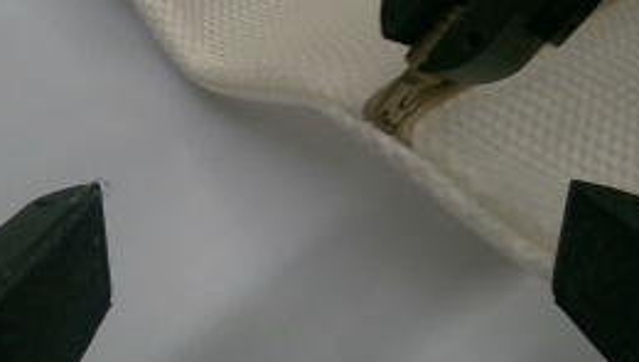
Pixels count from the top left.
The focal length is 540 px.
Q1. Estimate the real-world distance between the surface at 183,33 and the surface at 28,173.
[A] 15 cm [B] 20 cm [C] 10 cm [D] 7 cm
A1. D

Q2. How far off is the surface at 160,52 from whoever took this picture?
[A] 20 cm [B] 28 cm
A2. A

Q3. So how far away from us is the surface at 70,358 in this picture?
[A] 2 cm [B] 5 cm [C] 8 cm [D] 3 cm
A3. C

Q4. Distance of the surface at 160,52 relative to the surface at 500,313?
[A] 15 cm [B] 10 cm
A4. A

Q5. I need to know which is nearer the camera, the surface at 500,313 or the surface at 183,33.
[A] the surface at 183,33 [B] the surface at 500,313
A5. B

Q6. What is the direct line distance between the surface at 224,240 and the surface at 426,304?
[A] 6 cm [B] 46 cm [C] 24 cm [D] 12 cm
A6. A

